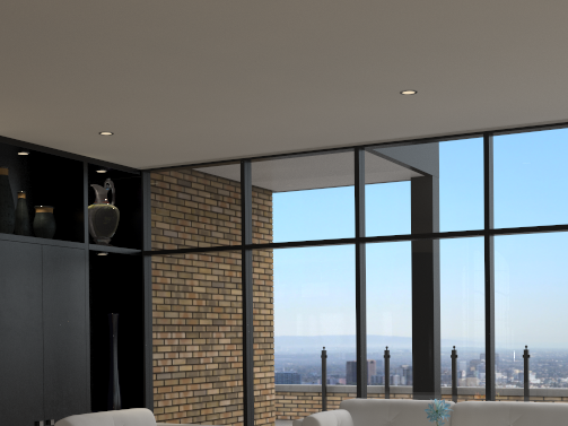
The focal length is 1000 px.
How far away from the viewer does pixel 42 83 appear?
5.68 meters

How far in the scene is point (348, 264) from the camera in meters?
7.61

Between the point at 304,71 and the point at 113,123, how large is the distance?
1.74 meters

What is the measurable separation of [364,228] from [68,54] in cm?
311

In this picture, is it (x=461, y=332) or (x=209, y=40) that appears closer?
(x=209, y=40)

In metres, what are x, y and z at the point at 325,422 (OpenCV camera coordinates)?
(0.28, 1.41, 6.63)

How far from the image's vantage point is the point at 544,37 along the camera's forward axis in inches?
197

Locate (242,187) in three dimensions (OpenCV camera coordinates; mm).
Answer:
(-335, -201, 8053)

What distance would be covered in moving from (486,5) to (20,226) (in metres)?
4.13

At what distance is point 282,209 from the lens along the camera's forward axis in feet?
26.0

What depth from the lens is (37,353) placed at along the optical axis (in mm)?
7170

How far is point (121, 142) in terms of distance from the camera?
7.39m

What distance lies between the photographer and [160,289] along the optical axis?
330 inches

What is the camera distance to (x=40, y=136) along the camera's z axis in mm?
7100

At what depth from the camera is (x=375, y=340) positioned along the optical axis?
293 inches

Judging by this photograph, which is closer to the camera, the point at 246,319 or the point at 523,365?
the point at 523,365

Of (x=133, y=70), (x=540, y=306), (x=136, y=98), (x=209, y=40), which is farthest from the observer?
(x=540, y=306)

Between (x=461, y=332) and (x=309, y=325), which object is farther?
(x=309, y=325)

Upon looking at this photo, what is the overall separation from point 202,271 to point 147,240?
0.62 m

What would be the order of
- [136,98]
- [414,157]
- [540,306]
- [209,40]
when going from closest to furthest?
[209,40] < [136,98] < [540,306] < [414,157]

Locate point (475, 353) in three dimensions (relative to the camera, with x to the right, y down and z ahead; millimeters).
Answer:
(1370, 997, 7081)

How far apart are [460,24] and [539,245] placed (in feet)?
8.61

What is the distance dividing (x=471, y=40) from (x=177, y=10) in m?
1.47
